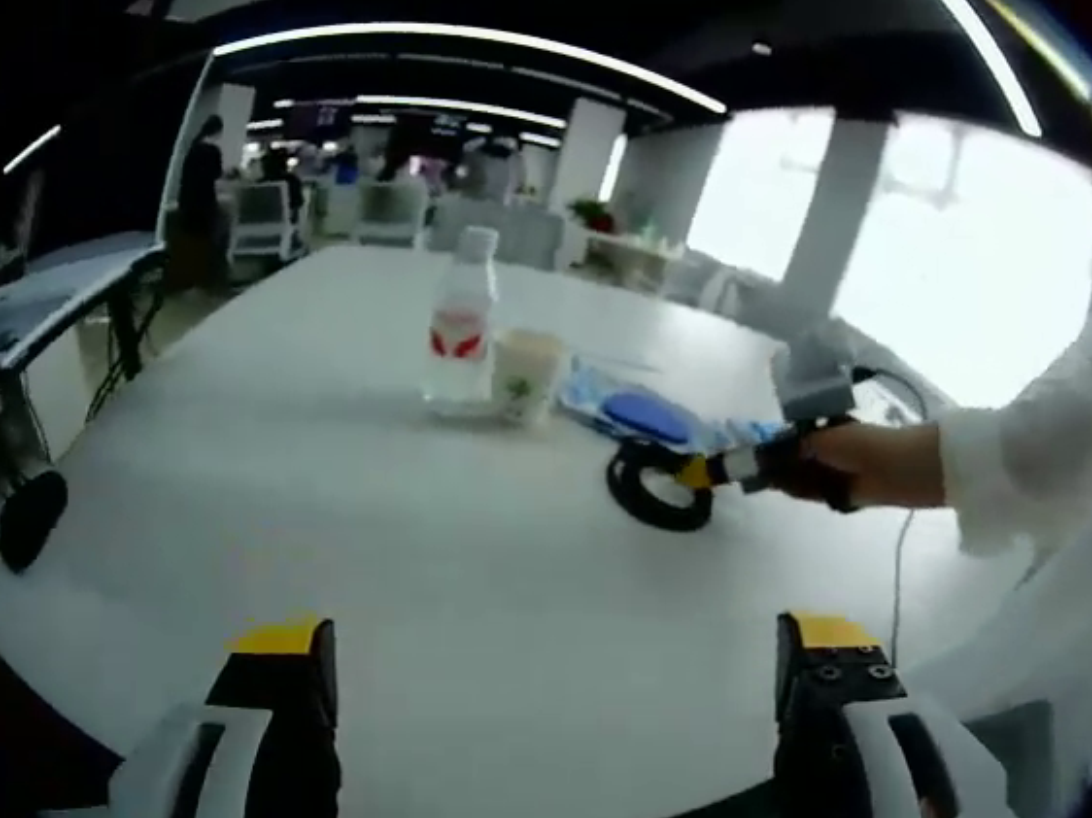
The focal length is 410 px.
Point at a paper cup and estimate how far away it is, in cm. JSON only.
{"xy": [531, 358], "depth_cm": 35.7}
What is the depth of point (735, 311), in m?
2.684
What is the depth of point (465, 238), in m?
0.306
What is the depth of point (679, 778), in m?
0.163
